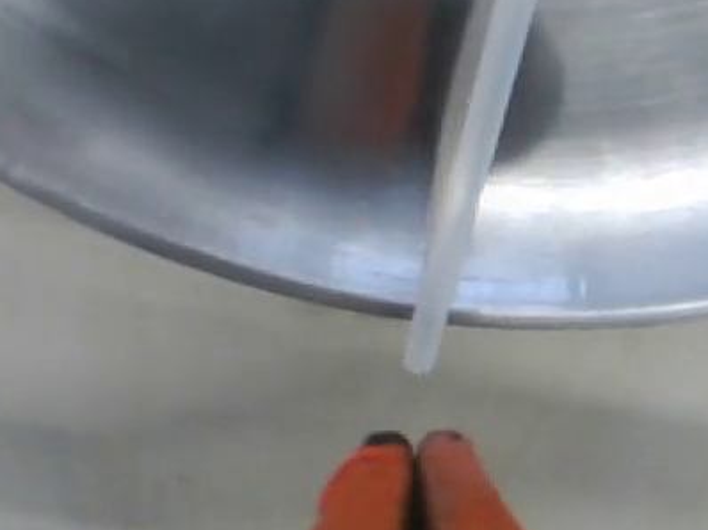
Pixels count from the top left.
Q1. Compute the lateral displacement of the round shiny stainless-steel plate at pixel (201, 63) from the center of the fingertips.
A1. 3.1 cm left.

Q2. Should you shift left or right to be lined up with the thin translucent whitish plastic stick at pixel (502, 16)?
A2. It's right for the thin translucent whitish plastic stick.

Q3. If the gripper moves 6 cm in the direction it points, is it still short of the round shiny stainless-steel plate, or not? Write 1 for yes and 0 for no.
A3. 0

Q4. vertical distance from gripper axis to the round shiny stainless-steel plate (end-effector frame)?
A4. 5.5 cm up relative to the gripper axis.

